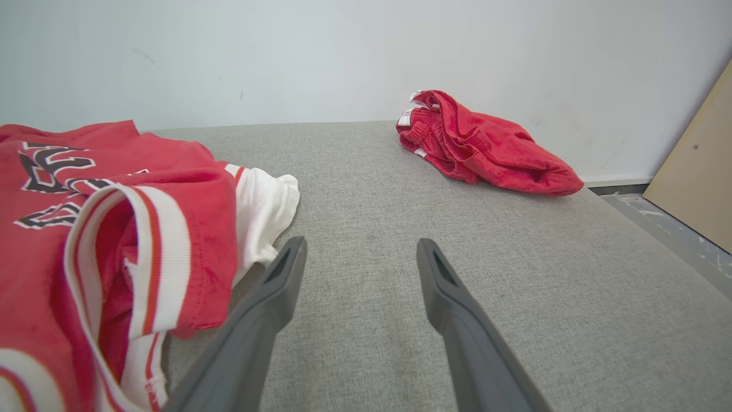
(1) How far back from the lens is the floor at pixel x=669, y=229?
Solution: Around 81.1 cm
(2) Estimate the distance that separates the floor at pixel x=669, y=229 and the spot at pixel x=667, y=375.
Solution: Around 100.2 cm
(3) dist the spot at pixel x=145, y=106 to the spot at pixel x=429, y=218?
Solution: Around 63.3 cm
